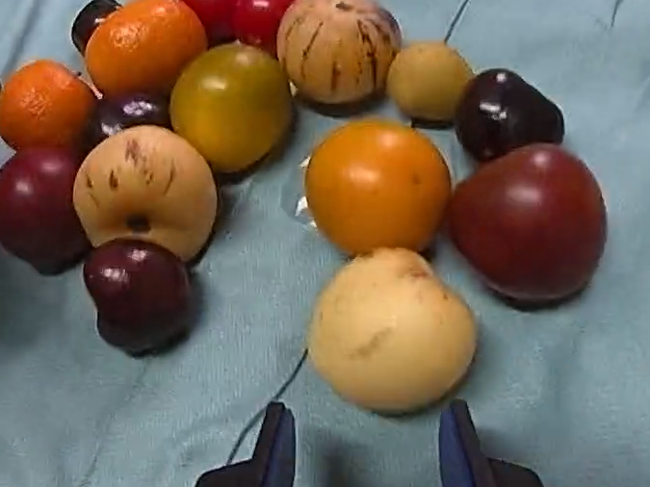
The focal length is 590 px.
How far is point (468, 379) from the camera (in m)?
0.148
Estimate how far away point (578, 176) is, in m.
0.136
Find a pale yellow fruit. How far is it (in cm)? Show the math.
Location: (389, 330)
Endpoints: (333, 391), (446, 284)
Span in pixels = sqrt((446 - 333)^2 + (391 - 284)^2) = 156 px
True span: about 3.5 cm
Depth = focal length * true span / span in pixels = 590 * 3.5 / 156 = 13.2 cm
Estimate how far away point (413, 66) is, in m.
0.178
